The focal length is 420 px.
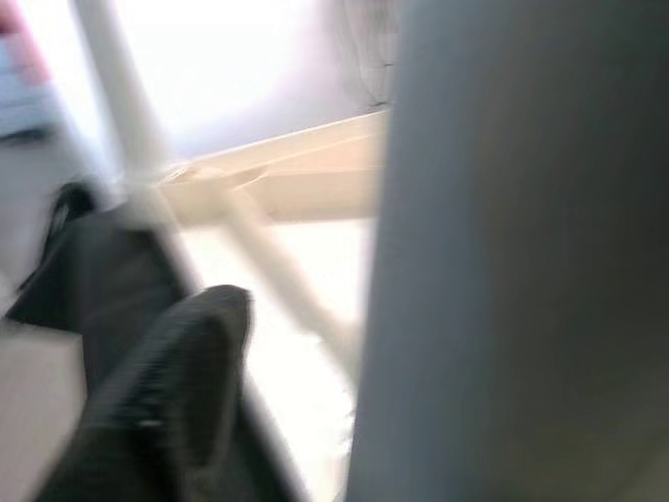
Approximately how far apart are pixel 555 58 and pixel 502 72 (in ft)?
0.109

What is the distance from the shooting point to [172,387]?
6.5cm

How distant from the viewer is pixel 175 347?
7.1 centimetres

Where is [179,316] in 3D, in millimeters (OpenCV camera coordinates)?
(-31, 14, 86)

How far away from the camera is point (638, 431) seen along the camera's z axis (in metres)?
0.094

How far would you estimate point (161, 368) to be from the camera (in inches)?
2.65

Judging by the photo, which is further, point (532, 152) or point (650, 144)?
point (532, 152)

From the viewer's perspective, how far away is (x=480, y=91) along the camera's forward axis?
0.369 ft

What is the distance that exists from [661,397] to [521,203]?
0.156 ft

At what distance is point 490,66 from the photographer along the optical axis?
0.108 m

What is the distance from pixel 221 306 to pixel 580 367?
0.250ft

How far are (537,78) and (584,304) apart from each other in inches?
1.81

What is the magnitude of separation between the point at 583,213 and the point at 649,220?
2.4 centimetres

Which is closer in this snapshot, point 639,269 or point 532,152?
point 639,269

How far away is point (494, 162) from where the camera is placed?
4.08 inches

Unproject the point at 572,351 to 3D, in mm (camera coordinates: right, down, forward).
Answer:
(50, 22, 88)

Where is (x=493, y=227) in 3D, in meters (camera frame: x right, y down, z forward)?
(0.035, -0.004, 0.091)

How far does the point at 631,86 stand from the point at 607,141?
1.8cm

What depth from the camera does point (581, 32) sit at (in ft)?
0.236

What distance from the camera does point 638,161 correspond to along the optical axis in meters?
0.078
